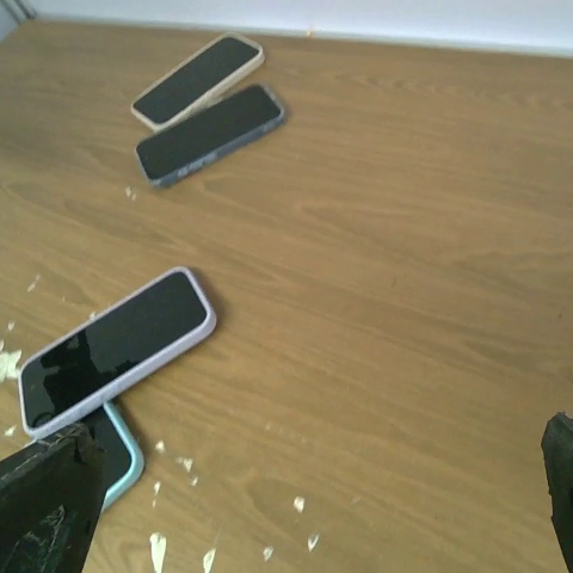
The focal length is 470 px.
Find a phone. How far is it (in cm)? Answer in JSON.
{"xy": [110, 352], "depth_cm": 34.2}
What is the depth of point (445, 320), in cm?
31.4
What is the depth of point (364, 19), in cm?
50.6
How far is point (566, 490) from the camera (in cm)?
8.6
